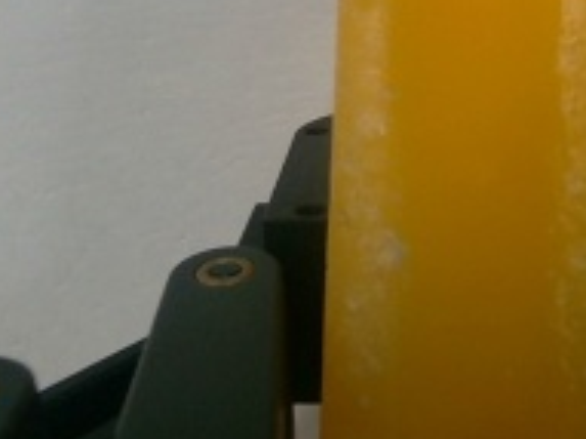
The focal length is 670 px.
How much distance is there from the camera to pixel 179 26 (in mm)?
136

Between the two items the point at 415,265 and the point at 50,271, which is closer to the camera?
the point at 415,265

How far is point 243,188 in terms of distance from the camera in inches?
5.14

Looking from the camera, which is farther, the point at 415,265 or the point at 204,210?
the point at 204,210

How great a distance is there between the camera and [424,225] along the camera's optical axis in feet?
0.24

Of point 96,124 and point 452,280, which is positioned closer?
point 452,280

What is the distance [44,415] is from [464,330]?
0.04m

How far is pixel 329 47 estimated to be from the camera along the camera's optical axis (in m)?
0.13

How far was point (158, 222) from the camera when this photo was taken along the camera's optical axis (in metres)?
0.13

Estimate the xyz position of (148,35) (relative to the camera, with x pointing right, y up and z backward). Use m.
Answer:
(-0.028, 0.037, -0.136)

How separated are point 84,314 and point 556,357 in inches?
3.60

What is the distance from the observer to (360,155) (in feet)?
0.25

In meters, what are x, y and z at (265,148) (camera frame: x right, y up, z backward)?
(-0.005, 0.014, -0.131)

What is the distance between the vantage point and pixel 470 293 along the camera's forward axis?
0.229ft

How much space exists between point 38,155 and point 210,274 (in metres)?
0.07

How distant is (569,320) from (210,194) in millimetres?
79

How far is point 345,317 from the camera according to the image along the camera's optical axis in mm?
73

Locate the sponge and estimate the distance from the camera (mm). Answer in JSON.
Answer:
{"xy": [486, 198], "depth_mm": 71}
